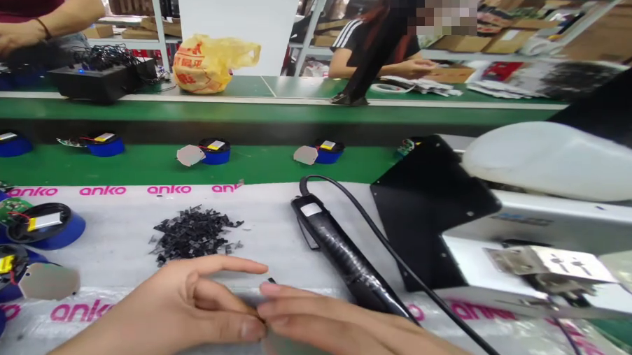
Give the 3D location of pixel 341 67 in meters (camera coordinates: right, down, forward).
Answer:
(0.102, -0.613, 0.997)

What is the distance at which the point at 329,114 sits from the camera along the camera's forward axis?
2.426 ft

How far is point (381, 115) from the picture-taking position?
82.1 cm

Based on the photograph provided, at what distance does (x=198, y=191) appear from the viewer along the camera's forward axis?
28.9 centimetres

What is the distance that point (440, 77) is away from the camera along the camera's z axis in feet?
7.163

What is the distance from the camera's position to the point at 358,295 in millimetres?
257

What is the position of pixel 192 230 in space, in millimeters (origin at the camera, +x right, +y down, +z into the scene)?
(-139, 86, 233)

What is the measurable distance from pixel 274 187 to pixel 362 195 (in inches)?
5.08

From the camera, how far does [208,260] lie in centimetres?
17.1

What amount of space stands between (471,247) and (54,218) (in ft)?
1.372

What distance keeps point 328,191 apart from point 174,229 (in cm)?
22.3

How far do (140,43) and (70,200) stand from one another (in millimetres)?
1807

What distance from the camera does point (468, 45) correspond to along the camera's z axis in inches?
85.29

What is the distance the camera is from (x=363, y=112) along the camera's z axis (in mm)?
788

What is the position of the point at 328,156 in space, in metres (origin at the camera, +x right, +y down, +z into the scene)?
(0.020, -0.052, 0.446)

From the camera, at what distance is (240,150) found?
1.363 feet

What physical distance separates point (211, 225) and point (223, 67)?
59.1 cm

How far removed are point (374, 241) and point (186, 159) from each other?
294mm
